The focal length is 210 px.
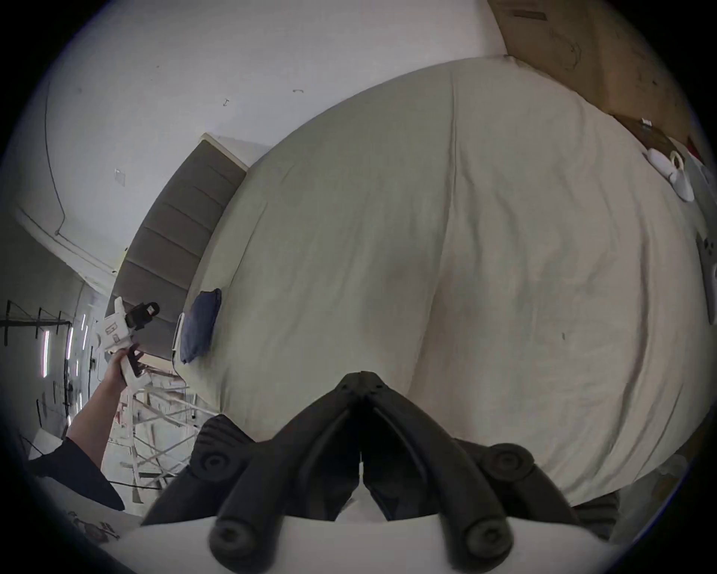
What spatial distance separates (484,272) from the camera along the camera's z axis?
0.199m

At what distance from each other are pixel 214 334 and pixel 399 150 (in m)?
0.609

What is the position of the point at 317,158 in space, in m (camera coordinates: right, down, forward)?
(-0.116, -0.361, 0.519)

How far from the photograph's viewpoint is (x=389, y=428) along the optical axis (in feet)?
0.232

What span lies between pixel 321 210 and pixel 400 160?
0.582ft

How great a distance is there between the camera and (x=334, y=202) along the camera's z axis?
37.9 centimetres

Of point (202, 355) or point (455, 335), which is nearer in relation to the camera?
point (455, 335)

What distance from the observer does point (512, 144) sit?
224 mm

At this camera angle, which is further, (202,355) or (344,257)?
(202,355)

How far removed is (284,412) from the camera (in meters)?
0.261

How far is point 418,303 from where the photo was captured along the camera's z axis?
225 mm

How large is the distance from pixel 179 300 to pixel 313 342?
839mm

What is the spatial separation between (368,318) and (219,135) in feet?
4.472

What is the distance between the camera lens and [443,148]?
0.292 m

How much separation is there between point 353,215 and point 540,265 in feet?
0.905

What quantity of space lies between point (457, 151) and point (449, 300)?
250 millimetres

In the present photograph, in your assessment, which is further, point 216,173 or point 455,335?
point 216,173

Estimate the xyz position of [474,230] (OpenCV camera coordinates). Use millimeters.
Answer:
(137, -67, 219)

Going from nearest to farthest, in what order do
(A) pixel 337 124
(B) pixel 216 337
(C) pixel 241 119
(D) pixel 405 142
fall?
(D) pixel 405 142, (B) pixel 216 337, (A) pixel 337 124, (C) pixel 241 119

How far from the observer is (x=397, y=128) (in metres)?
0.383

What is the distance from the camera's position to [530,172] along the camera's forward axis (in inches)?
7.79

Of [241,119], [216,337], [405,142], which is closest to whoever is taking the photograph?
[405,142]

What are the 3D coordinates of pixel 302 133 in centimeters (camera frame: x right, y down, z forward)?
(-24.7, -67.7, 75.5)
